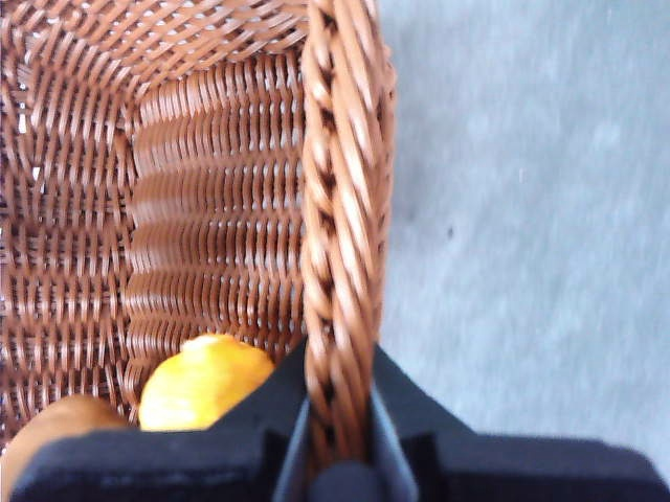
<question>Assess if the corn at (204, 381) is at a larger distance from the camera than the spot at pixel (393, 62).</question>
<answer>No.</answer>
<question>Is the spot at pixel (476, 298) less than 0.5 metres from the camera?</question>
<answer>Yes.</answer>
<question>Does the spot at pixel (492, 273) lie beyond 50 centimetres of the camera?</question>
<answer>No.</answer>
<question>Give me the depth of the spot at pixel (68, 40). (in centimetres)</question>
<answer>About 21.9 centimetres.</answer>
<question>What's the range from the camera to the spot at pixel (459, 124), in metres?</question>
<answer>0.255 metres from the camera.</answer>
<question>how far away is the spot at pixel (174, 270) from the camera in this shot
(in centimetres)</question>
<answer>Depth: 22.5 centimetres.</answer>
